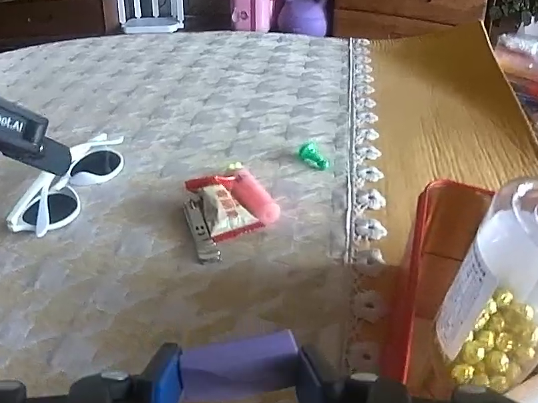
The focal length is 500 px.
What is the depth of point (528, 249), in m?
0.142
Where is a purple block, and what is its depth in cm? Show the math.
Pixel: (250, 366)
Endpoints: (235, 340), (245, 396)
Size in pixels = √((245 − 235)² + (396 − 340)²) = 57 px
Real size ≈ 1.5 cm
Distance from the camera = focal length × real size ÷ size in pixels = 500 × 1.5 ÷ 57 = 13.2 cm
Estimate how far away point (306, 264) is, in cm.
29.9
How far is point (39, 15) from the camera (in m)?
1.728
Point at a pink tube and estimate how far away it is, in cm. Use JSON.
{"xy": [246, 189], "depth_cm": 33.5}
